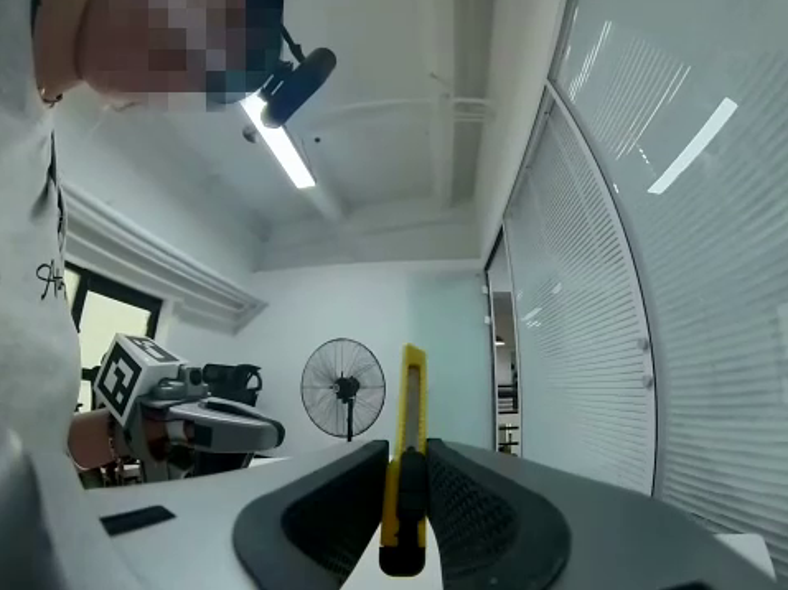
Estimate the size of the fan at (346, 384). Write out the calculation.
True size: about 72.5 cm
Edge pixels: (312, 419), (375, 356)
Size in the image = sqrt((375 - 312)^2 + (419 - 356)^2) = 89 px
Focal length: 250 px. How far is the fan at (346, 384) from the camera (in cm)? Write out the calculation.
Distance from the camera = focal length * true size / size in the image = 250 * 72.5 / 89 = 203.7 cm
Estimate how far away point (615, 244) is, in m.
0.64
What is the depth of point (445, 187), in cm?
285.2
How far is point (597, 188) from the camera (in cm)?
69.6
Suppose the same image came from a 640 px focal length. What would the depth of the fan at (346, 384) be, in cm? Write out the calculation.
Distance from the camera = focal length * true size / size in the image = 640 * 72.5 / 89 = 521.3 cm
